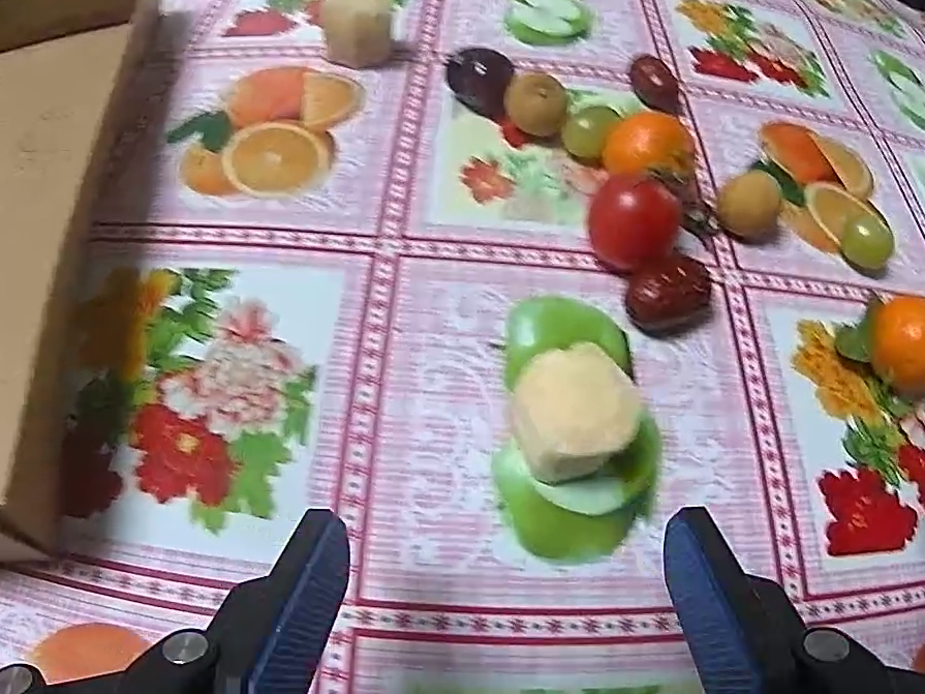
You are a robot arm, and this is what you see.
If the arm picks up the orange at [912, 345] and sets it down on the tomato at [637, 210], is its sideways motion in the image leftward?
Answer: yes
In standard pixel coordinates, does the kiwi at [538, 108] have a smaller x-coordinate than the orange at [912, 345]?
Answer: yes
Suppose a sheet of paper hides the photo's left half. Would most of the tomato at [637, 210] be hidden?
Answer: no
